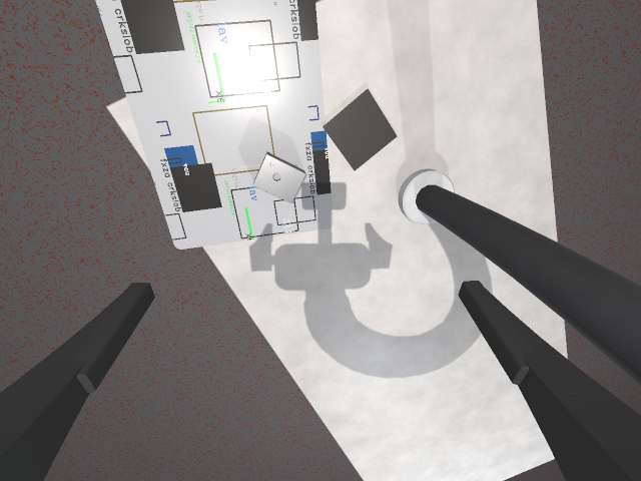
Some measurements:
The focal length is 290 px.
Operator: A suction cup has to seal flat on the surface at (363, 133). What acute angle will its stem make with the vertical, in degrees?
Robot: 0°
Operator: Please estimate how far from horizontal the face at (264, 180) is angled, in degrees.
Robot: 0°
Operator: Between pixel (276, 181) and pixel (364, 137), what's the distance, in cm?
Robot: 14.8 centimeters
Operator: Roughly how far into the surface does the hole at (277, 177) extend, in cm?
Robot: 0.9 centimeters
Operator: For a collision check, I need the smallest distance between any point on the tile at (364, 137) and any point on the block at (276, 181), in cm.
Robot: 6.1 centimeters
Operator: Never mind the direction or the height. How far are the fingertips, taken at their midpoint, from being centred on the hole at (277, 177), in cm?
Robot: 2.5 centimeters
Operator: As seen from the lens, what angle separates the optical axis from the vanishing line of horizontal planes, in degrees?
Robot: 66°
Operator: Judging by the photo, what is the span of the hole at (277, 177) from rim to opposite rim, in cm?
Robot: 1.2 centimeters
